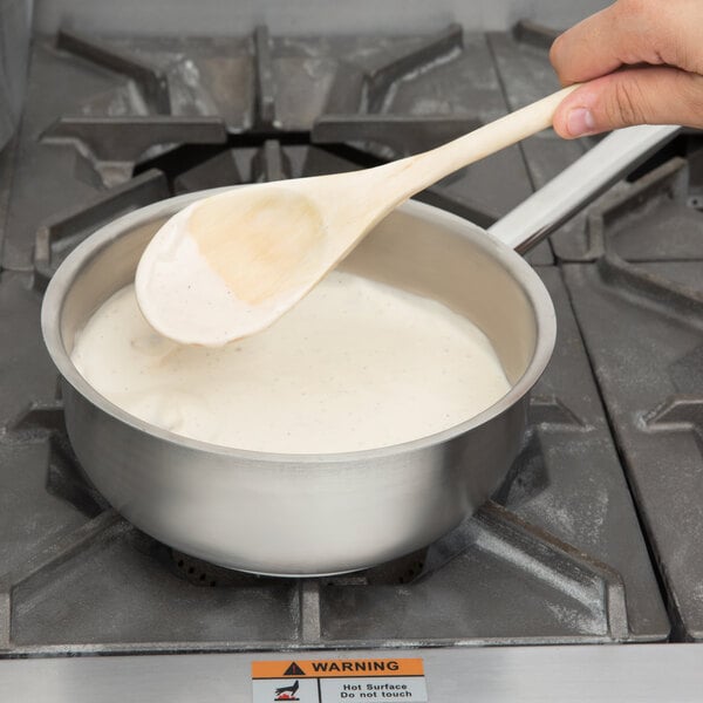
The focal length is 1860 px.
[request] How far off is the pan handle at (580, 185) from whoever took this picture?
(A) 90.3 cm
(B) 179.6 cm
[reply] A
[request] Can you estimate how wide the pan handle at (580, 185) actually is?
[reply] 2.0 cm
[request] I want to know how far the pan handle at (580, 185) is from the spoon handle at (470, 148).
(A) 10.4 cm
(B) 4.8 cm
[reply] A
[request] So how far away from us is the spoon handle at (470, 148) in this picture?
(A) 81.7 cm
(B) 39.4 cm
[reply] A
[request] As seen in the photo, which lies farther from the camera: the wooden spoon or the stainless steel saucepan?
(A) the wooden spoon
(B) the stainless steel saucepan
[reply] A
